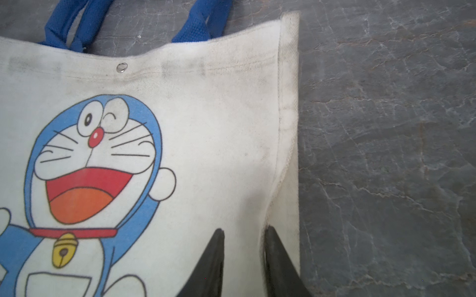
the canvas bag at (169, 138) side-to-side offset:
left: 0.059 m
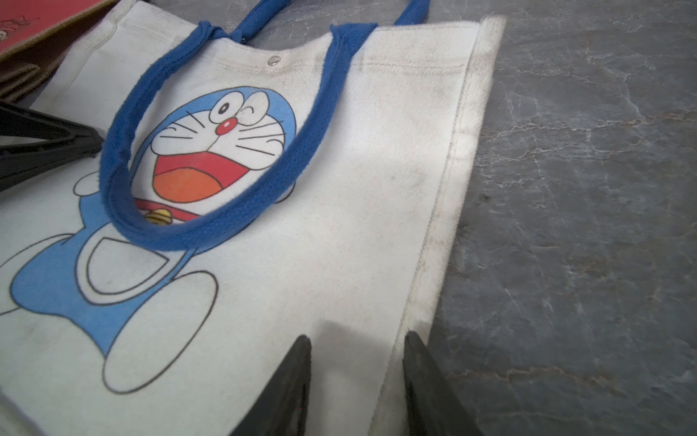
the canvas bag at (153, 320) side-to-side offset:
left: 0.093 m
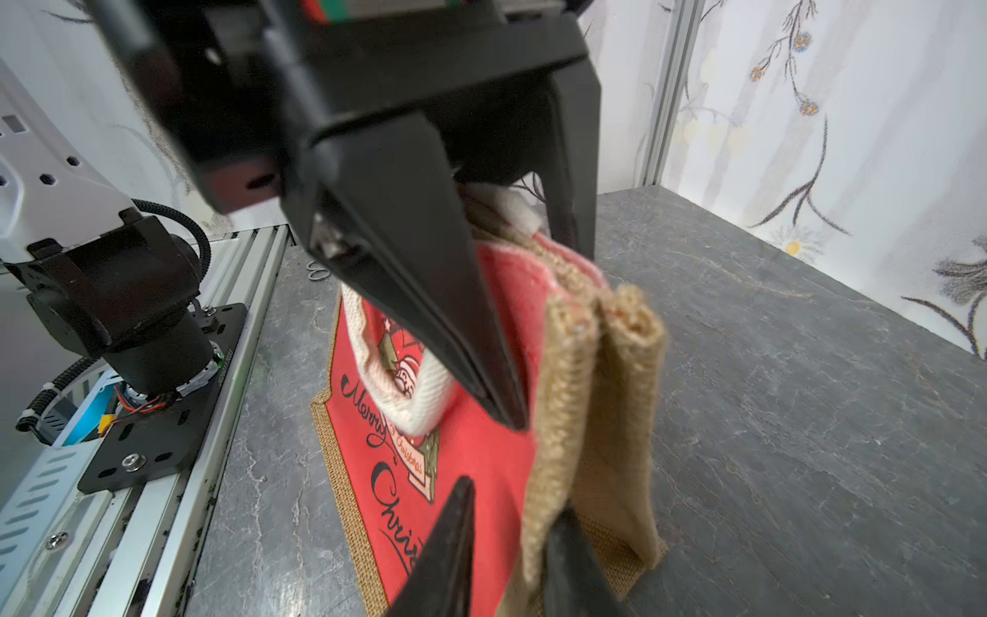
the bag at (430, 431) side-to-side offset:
left: 0.030 m
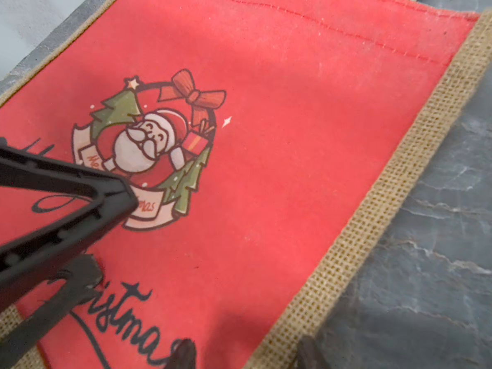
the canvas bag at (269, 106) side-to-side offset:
right: 0.014 m
